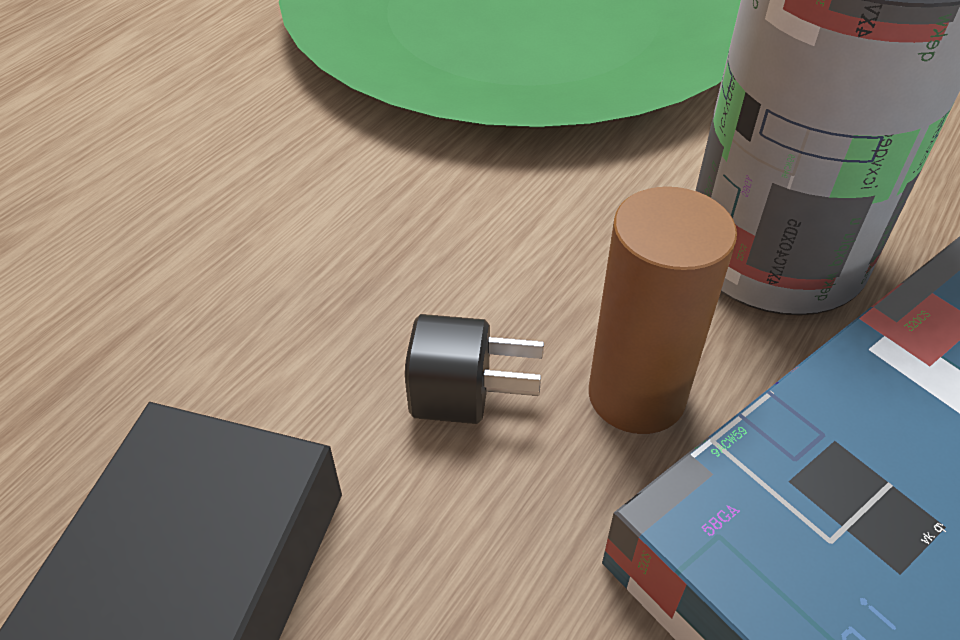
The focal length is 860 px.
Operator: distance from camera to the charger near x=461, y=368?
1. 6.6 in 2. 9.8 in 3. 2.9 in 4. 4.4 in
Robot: 2. 9.8 in
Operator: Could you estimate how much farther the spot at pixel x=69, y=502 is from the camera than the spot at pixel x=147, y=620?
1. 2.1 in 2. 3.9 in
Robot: 1. 2.1 in
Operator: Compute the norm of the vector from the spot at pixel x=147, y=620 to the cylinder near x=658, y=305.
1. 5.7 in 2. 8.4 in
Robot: 1. 5.7 in
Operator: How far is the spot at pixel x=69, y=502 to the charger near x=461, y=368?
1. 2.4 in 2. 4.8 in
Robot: 2. 4.8 in
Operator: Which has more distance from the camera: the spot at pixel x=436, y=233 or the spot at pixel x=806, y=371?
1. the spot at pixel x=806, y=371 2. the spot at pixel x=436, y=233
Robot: 2. the spot at pixel x=436, y=233
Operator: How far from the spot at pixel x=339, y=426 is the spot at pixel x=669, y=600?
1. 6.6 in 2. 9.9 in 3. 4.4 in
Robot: 3. 4.4 in
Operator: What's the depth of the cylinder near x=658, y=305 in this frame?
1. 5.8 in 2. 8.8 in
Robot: 2. 8.8 in
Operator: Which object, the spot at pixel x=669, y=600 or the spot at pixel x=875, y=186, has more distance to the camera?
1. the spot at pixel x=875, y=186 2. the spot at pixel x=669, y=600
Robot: 1. the spot at pixel x=875, y=186
